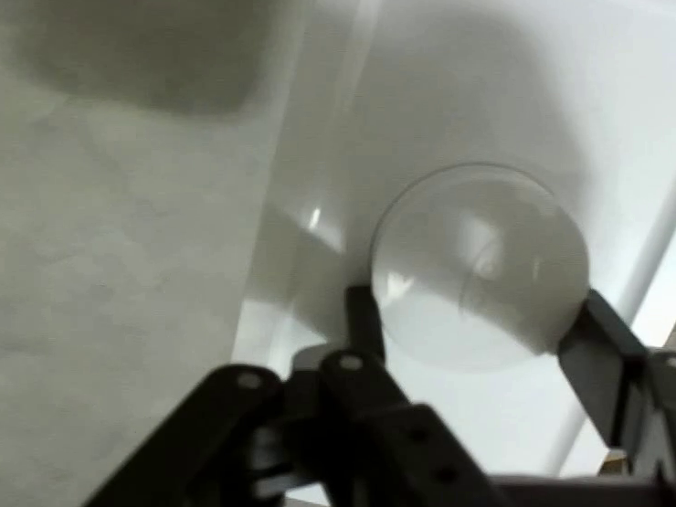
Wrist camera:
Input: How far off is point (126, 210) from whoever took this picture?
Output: 37.2 centimeters.
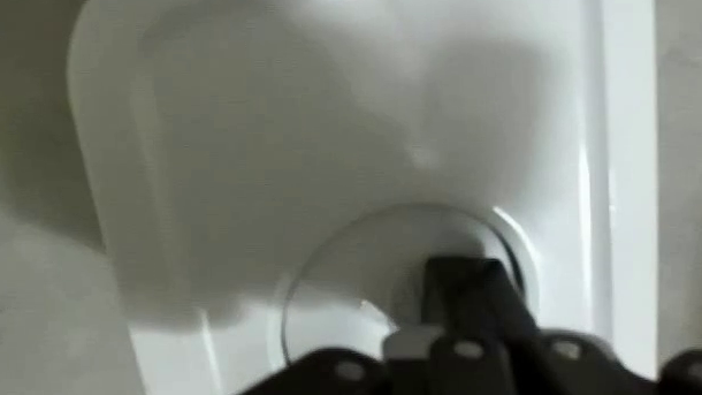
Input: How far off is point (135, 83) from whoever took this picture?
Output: 14.5 centimeters.
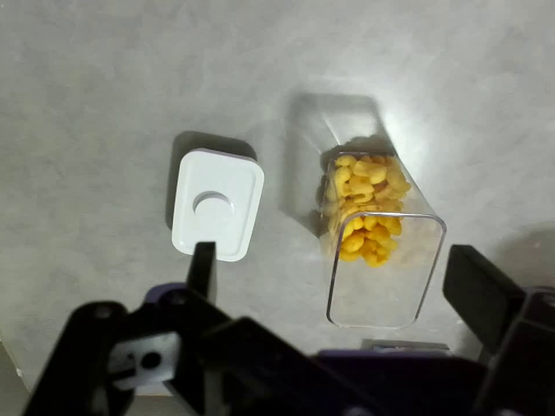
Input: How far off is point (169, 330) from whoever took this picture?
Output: 10.6 centimeters.
